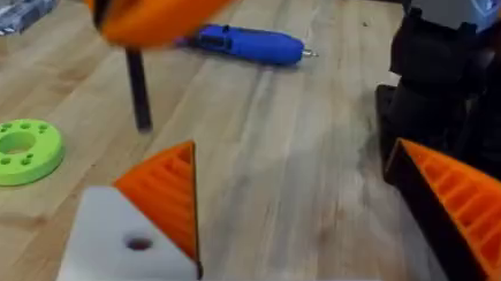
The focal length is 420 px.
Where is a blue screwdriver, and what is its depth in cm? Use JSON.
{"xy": [270, 47], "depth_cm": 59.4}
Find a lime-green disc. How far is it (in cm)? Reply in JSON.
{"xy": [16, 151], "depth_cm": 43.4}
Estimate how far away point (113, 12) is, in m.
0.104
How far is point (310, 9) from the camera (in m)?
0.817
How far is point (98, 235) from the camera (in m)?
0.126
